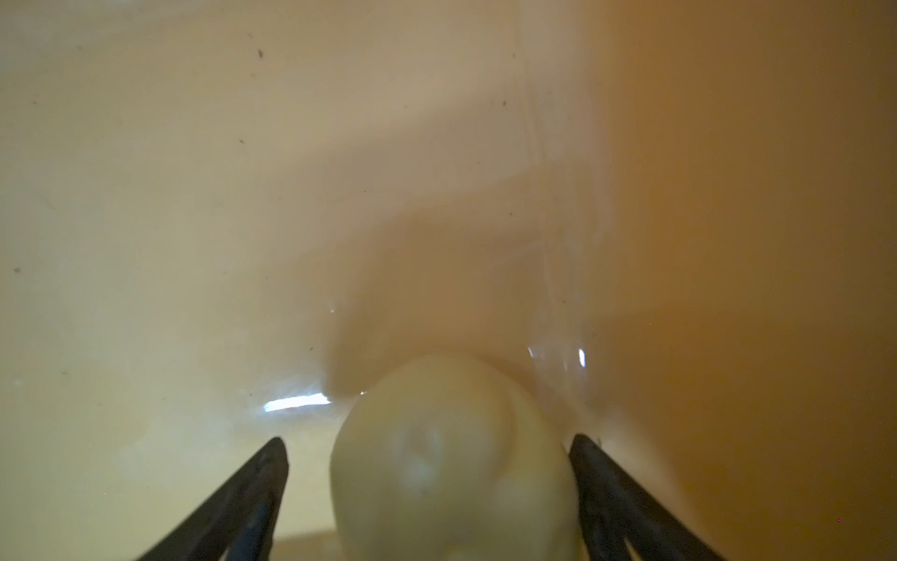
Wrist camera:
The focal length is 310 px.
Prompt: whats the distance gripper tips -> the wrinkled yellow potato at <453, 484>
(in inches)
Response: 0.8 inches, roughly.

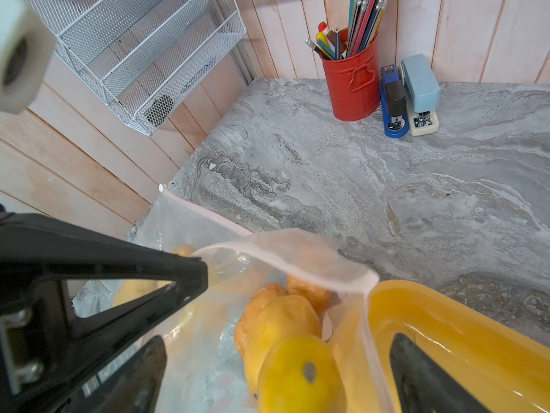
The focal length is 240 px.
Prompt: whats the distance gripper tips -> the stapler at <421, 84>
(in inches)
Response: 16.5 inches, roughly.

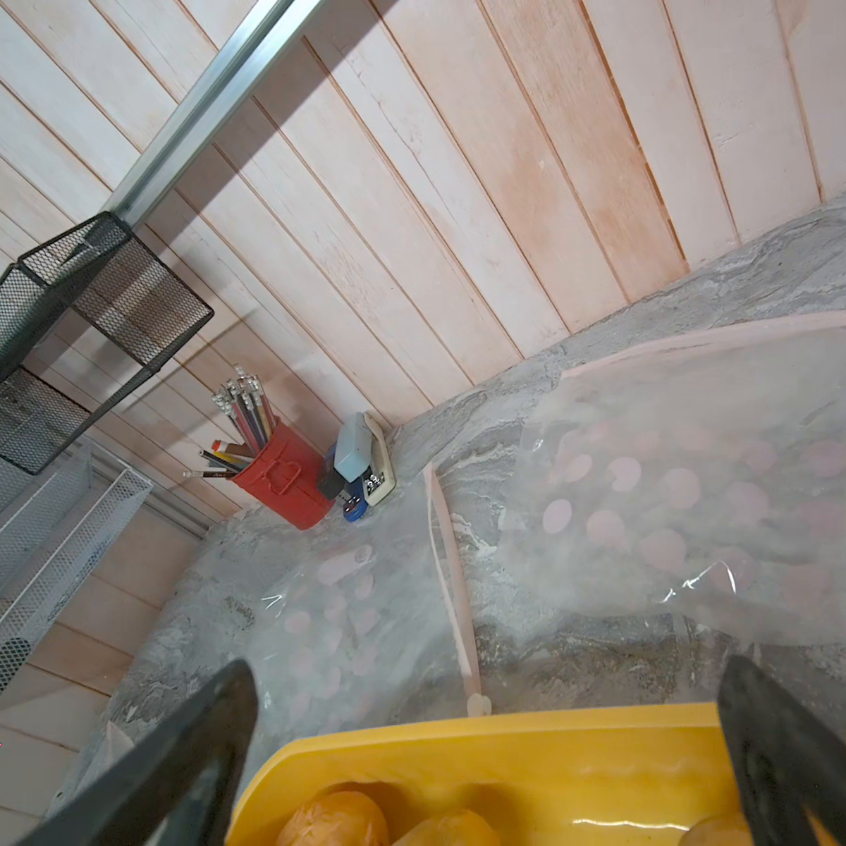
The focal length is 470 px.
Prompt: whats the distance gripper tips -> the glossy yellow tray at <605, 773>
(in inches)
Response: 7.3 inches, roughly.

